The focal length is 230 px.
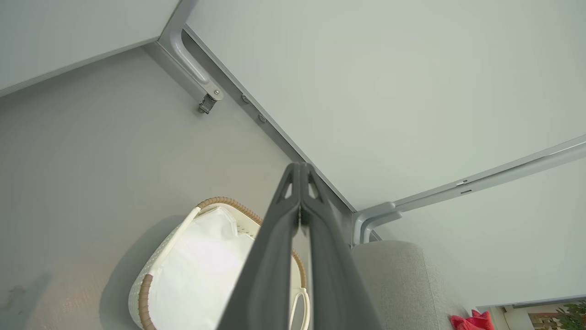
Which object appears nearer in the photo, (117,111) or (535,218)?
(117,111)

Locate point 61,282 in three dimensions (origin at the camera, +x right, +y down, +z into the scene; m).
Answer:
(-0.351, 0.189, 0.313)

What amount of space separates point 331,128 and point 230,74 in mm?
363

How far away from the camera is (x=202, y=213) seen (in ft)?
1.37

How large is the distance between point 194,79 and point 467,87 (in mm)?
718

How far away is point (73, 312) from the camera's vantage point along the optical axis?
12.15 inches

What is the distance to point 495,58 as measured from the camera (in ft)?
1.69

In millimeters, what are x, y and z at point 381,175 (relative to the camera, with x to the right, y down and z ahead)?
(318, 65, 814)

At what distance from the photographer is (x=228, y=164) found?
2.120 ft

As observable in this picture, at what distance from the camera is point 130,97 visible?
20.11 inches

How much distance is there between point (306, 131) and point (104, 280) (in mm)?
622

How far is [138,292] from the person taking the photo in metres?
0.27

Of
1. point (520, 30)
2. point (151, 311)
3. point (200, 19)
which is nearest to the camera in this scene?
point (151, 311)

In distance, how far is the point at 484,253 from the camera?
3.137ft

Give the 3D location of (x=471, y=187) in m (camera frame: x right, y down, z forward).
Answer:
(0.620, 0.106, 0.767)

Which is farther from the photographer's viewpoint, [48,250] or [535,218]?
[535,218]

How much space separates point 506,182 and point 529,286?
30.91 inches

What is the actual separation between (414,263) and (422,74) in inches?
19.76

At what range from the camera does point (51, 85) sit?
1.321 ft

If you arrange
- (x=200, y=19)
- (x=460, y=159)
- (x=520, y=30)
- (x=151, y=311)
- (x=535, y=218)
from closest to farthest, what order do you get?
(x=151, y=311), (x=520, y=30), (x=200, y=19), (x=460, y=159), (x=535, y=218)

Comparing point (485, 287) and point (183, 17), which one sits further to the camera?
point (485, 287)

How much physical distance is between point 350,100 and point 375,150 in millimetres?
199

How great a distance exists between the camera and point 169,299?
0.35m
